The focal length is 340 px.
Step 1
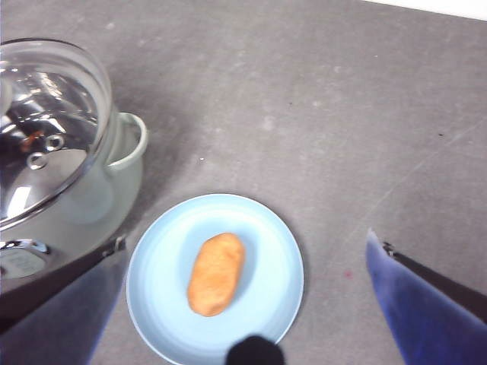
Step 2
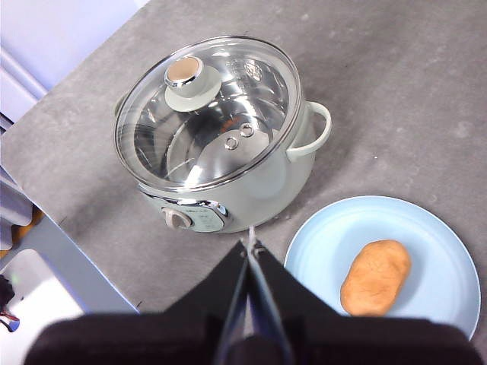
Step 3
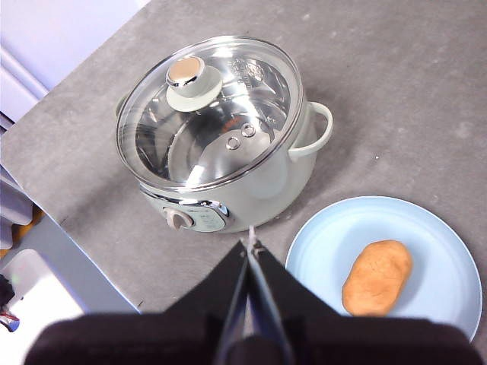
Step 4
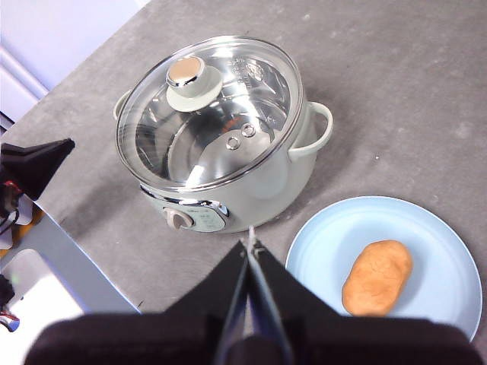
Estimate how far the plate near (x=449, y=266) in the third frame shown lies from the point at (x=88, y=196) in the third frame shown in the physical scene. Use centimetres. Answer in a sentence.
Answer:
I'd say 53.8 centimeters.
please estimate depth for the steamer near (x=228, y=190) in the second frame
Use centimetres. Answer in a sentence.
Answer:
I'd estimate 36.8 centimeters.
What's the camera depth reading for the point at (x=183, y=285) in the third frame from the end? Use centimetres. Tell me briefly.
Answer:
Roughly 45.8 centimeters from the viewpoint.
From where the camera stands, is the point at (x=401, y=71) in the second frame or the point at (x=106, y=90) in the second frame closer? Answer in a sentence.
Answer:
The point at (x=401, y=71) in the second frame is nearer.
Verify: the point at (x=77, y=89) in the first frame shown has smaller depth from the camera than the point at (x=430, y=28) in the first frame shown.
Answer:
Yes
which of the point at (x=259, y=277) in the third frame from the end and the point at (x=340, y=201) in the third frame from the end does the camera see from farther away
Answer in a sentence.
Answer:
The farther one is the point at (x=340, y=201) in the third frame from the end.
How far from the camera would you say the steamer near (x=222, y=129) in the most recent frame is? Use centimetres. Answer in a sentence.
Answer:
I'd say 52.7 centimeters.
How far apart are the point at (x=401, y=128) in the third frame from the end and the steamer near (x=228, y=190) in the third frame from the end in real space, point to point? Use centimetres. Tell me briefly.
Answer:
Looks like 27.6 centimeters.
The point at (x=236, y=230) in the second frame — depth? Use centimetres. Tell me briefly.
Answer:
43.8 centimeters, roughly.
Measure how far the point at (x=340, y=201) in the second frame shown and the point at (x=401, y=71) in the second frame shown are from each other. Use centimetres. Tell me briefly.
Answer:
approx 25.5 centimeters
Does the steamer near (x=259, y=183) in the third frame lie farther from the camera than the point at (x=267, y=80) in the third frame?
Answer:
No
